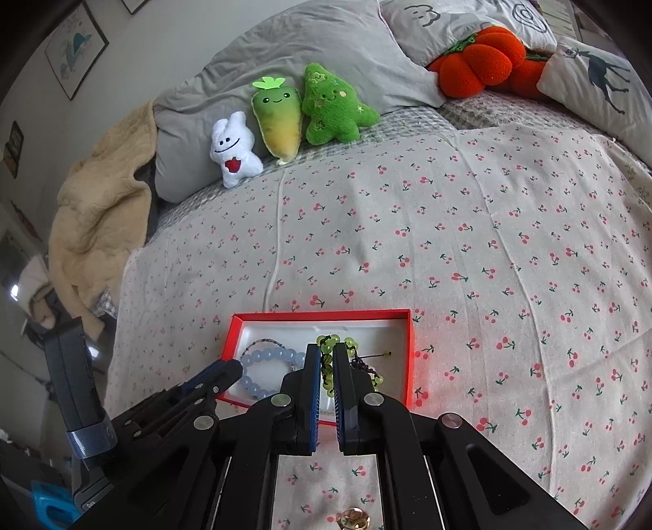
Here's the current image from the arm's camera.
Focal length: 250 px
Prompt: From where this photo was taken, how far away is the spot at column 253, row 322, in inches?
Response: 9.9

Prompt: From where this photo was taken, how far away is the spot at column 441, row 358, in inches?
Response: 8.0

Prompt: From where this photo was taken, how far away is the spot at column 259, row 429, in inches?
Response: 2.5

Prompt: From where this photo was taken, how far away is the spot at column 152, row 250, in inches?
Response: 19.9

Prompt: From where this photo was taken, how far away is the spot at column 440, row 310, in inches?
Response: 8.7

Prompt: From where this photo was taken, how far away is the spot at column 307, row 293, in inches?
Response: 11.3

